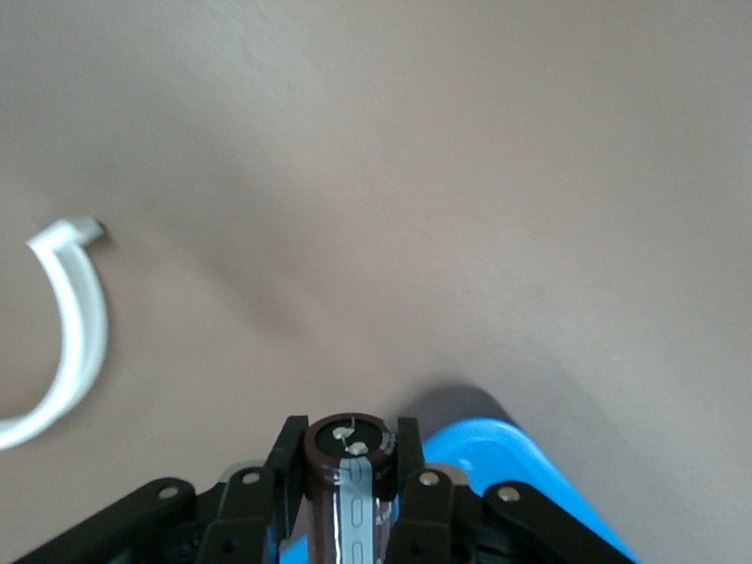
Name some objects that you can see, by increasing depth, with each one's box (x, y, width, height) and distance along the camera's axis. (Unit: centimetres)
1. white curved plastic object: [0, 217, 108, 233]; 24.9 cm
2. blue plastic object: [281, 418, 357, 146]; 29.4 cm

